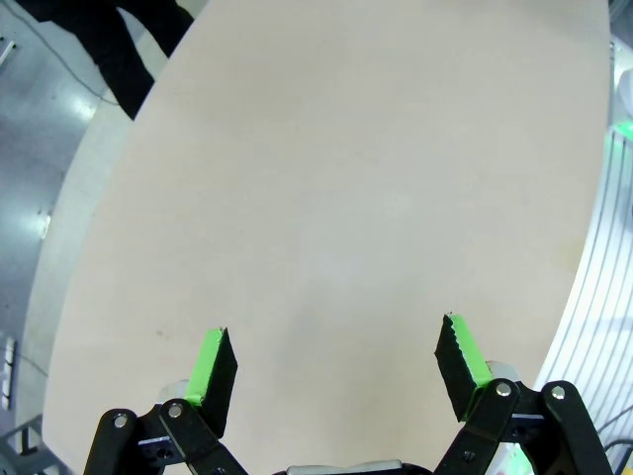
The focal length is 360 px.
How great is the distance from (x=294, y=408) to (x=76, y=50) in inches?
91.94

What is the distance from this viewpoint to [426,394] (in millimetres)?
355

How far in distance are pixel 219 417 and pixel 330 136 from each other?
1.144 ft

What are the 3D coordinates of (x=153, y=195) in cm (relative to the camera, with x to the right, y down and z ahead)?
(-20.7, -6.0, 42.4)

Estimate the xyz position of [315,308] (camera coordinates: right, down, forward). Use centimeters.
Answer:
(-0.1, 7.0, 38.2)

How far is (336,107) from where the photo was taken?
404mm

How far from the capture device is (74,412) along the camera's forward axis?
410 millimetres

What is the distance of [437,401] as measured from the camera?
0.352 metres

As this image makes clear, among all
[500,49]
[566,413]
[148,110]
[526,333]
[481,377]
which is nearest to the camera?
[566,413]

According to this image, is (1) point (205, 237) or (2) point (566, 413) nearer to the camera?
(2) point (566, 413)

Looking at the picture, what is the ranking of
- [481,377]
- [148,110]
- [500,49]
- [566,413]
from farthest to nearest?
1. [148,110]
2. [500,49]
3. [481,377]
4. [566,413]

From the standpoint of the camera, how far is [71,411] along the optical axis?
0.411m

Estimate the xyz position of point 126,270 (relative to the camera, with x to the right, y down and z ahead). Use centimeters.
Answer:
(-24.6, 3.6, 41.9)

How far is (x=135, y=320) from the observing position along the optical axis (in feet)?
1.346

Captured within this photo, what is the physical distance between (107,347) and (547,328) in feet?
1.810

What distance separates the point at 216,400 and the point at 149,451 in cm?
2.9

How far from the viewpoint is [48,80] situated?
1.629 m

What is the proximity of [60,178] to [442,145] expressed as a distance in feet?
6.155

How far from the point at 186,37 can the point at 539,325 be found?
1.995ft

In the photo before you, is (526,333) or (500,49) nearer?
(526,333)

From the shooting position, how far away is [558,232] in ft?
1.163

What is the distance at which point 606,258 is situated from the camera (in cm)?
46.7

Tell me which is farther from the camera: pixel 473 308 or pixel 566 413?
pixel 473 308
